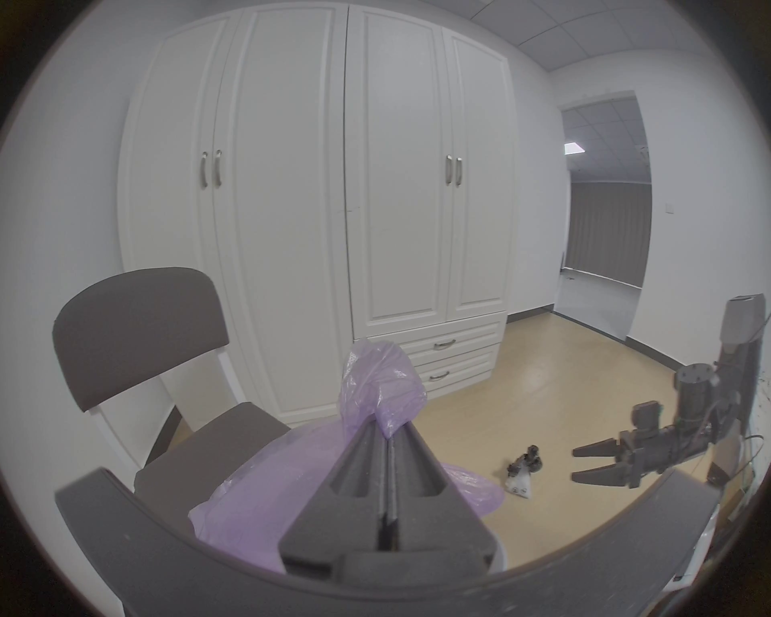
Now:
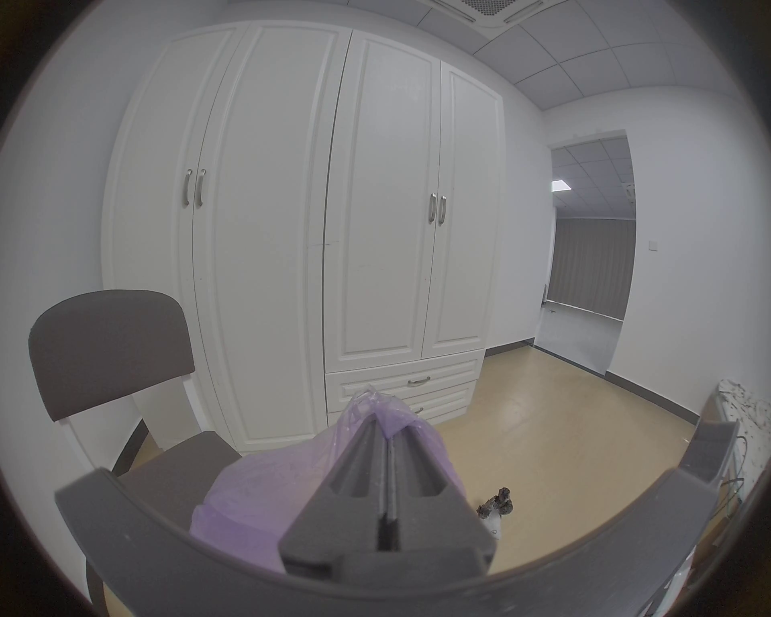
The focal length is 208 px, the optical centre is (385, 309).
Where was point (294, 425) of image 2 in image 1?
[326, 393]
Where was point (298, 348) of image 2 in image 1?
[327, 316]
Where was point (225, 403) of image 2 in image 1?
[258, 377]
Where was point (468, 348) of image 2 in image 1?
[491, 310]
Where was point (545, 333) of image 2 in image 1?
[564, 300]
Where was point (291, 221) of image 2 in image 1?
[312, 192]
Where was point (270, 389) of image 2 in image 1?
[301, 359]
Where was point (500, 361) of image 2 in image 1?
[521, 327]
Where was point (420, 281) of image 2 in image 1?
[441, 243]
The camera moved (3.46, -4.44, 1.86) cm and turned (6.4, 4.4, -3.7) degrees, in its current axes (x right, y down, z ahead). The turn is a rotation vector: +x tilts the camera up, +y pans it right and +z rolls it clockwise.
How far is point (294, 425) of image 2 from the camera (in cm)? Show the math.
Same point in image 1: (326, 393)
Lens distortion: too large to triangulate
Estimated depth ≈ 72.0 cm
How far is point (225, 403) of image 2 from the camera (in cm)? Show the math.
Same point in image 1: (258, 377)
Lens distortion: too large to triangulate
Estimated depth ≈ 59.4 cm
